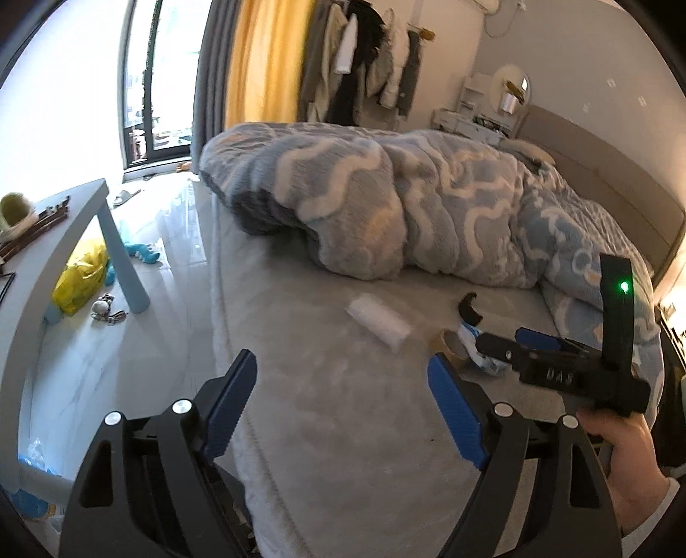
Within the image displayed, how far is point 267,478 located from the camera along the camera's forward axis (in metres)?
0.152

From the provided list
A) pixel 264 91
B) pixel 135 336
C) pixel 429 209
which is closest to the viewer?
pixel 429 209

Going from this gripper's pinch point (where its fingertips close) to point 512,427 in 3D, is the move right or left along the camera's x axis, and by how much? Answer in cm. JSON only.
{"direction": "right", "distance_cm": 5.4}

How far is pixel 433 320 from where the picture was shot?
0.297 m

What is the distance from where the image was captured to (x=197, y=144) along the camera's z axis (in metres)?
1.346

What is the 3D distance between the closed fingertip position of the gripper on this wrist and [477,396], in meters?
0.071

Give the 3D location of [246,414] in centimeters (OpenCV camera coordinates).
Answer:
(-7.9, 10.8, 19.1)

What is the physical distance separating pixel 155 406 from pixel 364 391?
2.055 feet

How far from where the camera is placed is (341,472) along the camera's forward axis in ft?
0.502

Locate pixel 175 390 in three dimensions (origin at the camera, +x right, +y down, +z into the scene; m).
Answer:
(-0.438, 0.279, 0.556)

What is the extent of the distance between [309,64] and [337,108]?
0.372 m

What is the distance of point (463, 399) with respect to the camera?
0.258 ft

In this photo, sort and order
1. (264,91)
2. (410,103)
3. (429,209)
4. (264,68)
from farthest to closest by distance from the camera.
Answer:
(410,103) → (264,91) → (264,68) → (429,209)

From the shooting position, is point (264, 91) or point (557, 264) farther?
point (264, 91)

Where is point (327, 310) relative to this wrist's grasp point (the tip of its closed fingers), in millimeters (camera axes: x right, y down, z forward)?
(-13, -9, 139)

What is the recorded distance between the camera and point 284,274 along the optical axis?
29.9 centimetres

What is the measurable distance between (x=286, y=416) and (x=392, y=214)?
0.213 m

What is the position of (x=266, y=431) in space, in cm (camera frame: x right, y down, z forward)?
(-5.8, 11.4, 17.8)

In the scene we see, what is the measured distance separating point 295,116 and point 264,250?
1593 millimetres

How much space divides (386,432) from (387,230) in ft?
0.626

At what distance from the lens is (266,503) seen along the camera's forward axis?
0.140 meters

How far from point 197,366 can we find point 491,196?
773 millimetres

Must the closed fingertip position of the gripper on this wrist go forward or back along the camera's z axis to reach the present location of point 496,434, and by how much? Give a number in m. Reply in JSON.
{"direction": "back", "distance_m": 0.068}

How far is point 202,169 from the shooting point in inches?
19.15

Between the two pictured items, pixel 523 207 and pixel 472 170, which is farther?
pixel 523 207

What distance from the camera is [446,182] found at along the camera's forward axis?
0.332m

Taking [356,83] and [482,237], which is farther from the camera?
[356,83]
